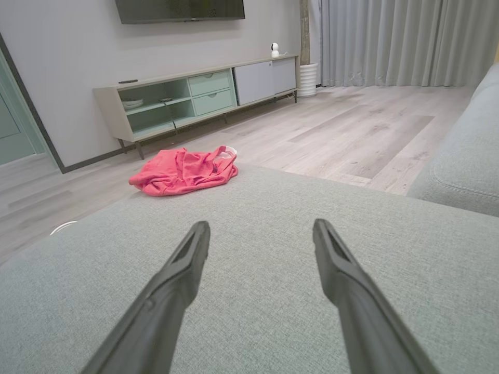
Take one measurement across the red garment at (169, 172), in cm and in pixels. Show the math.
Physical size ≈ 20.2 cm
Endpoints: (132, 176), (236, 166)
Size in the image = √((236 - 132)² + (176 - 166)²) = 104 px
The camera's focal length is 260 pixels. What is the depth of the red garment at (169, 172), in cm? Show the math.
Distance from the camera = focal length × physical size / size in the image = 260 × 20.2 / 104 = 50.5 cm
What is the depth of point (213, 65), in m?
2.394
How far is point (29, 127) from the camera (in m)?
2.359
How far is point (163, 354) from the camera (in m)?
0.063
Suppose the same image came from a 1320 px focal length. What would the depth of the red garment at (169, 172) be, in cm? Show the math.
Distance from the camera = focal length × physical size / size in the image = 1320 × 20.2 / 104 = 256.4 cm
